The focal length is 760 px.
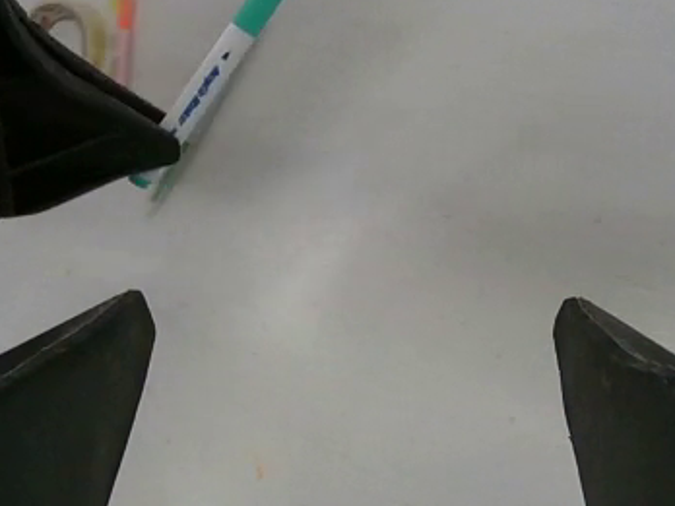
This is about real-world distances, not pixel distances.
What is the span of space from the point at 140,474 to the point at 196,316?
95 mm

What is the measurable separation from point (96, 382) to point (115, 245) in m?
0.393

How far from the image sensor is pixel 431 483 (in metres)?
0.365

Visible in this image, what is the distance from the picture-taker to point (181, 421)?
442 mm

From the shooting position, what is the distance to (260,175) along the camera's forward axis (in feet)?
1.509

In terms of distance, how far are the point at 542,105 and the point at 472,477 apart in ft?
0.619

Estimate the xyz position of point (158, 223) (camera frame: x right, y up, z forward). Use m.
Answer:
(-0.113, 0.019, 0.489)

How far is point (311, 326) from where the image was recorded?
41.8 cm

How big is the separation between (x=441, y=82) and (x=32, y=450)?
350 mm

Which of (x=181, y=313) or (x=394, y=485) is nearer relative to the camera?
(x=394, y=485)

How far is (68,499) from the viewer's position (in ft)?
0.377

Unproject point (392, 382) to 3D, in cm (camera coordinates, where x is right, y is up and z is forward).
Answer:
(2.8, -6.6, 38.7)

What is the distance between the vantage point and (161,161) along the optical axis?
0.357 m

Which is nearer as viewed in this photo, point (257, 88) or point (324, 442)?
point (324, 442)

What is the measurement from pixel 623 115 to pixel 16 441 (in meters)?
0.334

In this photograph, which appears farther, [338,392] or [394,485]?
[338,392]

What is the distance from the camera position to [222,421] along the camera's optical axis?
42.9 cm

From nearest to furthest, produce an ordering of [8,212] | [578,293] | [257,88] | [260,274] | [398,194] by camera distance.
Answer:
[8,212] < [578,293] < [398,194] < [260,274] < [257,88]

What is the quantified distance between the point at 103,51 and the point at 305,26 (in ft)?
0.539

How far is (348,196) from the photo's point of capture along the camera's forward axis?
42.7cm

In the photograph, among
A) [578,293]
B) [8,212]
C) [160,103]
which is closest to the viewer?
[8,212]

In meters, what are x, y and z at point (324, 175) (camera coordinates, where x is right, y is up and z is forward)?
(-0.007, 0.045, 0.438)

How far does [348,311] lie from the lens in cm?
41.0
